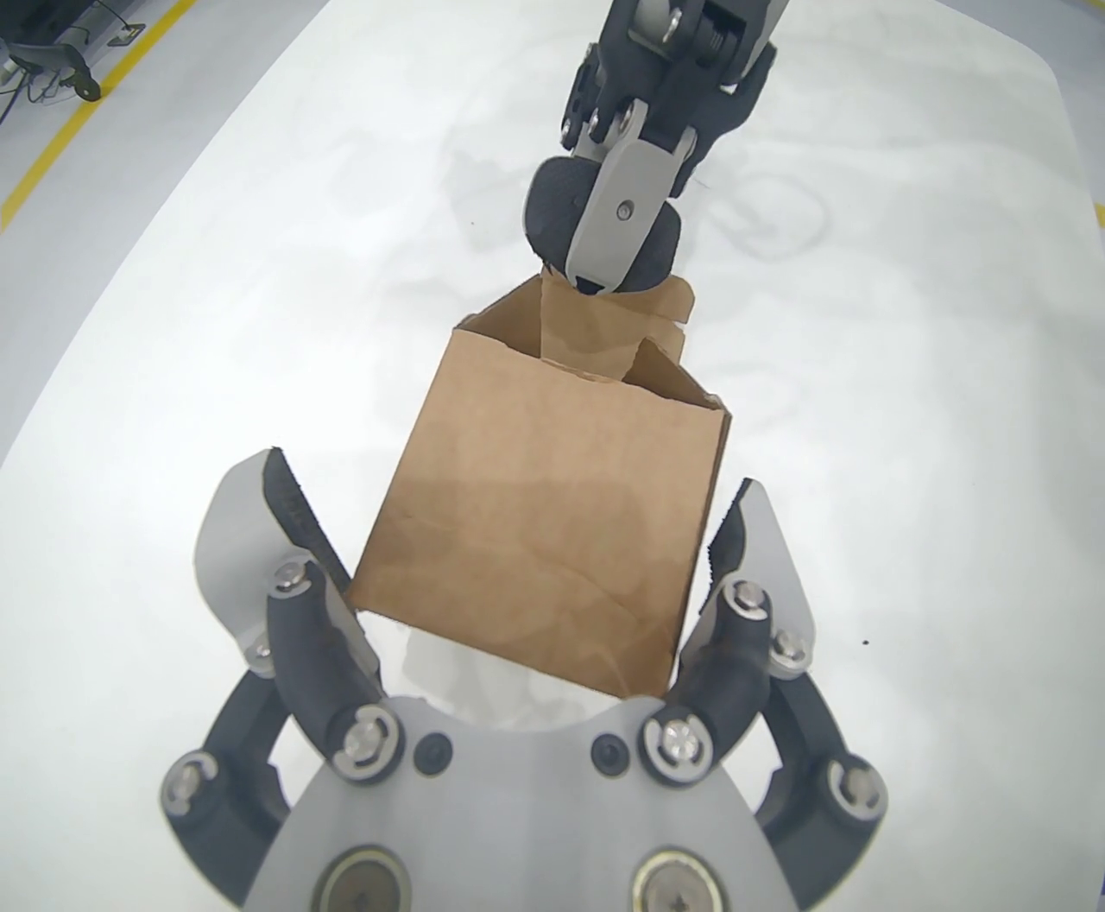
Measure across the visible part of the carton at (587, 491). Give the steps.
True span ≈ 8.1 cm
Edge pixels: (412, 430), (703, 532)
Apparent span = √((703 − 412)² + (532 − 430)²) = 308 px
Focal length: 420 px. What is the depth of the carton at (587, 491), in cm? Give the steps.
Depth = focal length × true span ÷ apparent span = 420 × 8.1 ÷ 308 = 11.0 cm
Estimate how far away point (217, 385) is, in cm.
19.8
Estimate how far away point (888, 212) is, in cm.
23.3
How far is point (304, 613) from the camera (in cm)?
7.1
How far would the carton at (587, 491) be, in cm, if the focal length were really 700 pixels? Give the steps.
Depth = focal length × true span ÷ apparent span = 700 × 8.1 ÷ 308 = 18.4 cm
